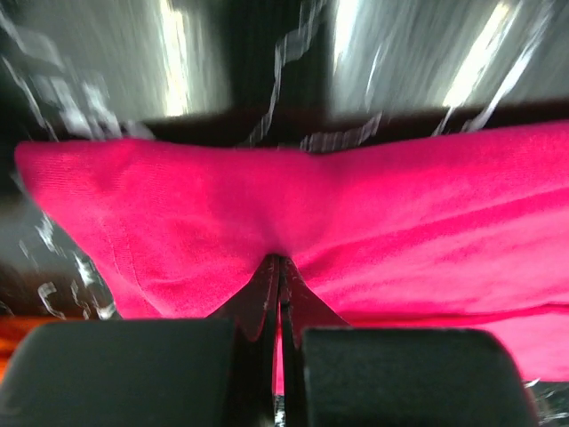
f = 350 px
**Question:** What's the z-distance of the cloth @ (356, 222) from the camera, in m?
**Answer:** 0.118 metres

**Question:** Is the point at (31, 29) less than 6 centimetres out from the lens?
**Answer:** no

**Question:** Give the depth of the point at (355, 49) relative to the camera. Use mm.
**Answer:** 88 millimetres

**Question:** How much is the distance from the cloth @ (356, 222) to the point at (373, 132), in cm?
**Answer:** 3.0 centimetres

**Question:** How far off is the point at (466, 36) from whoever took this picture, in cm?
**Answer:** 8.7 centimetres

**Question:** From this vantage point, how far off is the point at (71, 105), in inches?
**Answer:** 3.8 inches

